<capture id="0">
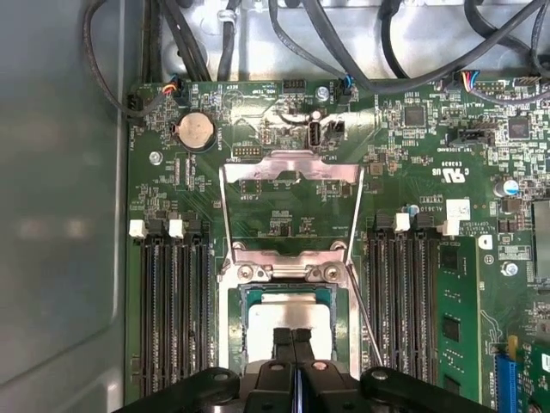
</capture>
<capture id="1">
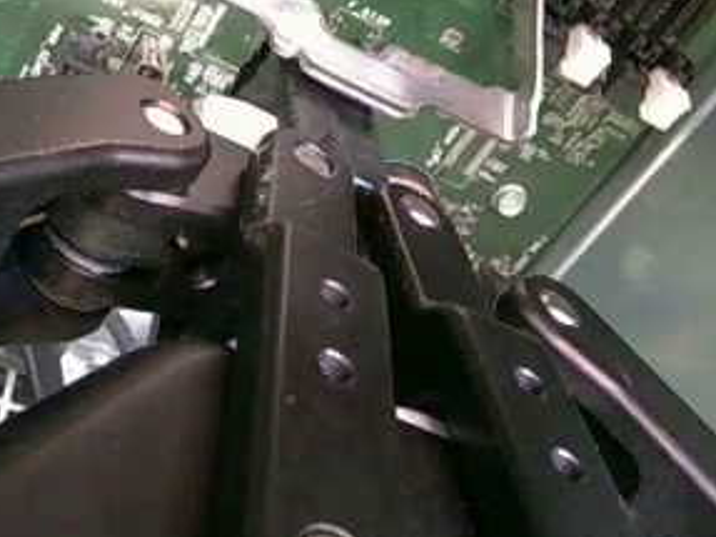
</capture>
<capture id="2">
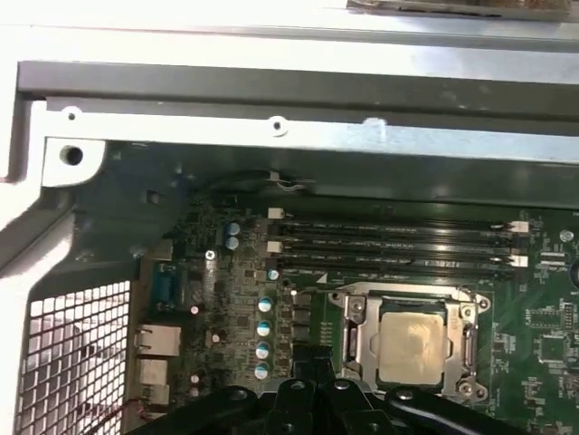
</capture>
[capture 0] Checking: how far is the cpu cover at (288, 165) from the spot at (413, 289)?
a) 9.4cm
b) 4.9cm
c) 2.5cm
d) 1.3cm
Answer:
a
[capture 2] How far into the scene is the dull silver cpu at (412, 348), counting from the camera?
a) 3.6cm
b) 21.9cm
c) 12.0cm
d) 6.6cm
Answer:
b
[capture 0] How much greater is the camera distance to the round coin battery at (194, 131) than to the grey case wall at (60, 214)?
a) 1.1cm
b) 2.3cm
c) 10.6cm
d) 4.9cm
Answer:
d
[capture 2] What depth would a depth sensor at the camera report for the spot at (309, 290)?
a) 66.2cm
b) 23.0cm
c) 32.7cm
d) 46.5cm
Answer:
b
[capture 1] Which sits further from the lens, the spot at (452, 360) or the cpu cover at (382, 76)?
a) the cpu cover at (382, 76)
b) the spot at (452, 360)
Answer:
a
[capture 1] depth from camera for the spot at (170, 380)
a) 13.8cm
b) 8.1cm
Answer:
b
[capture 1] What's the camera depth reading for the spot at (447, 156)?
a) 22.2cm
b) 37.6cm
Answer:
a
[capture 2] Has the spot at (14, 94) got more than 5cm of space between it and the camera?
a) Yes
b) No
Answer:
a
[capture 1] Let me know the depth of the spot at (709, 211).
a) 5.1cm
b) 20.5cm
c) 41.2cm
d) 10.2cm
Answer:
b
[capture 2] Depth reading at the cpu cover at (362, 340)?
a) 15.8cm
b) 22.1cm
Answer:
b
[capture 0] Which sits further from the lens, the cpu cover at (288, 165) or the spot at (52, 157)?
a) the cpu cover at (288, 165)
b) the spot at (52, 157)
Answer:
a
